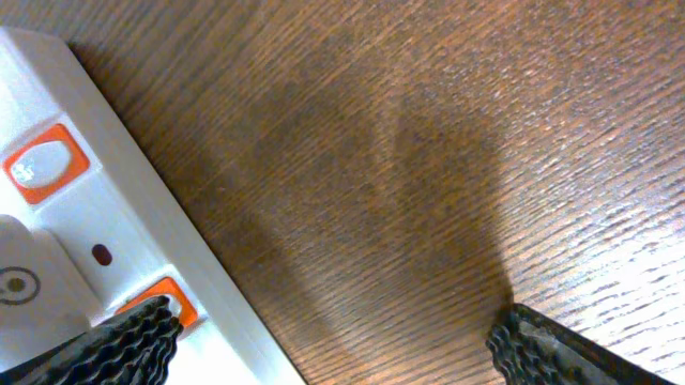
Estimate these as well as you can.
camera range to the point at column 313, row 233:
0.108 metres
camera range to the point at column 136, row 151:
0.114 metres
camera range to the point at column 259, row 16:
0.099 metres
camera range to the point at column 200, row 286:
0.105 metres
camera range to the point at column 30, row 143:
0.099 metres
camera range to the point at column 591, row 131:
0.083 metres
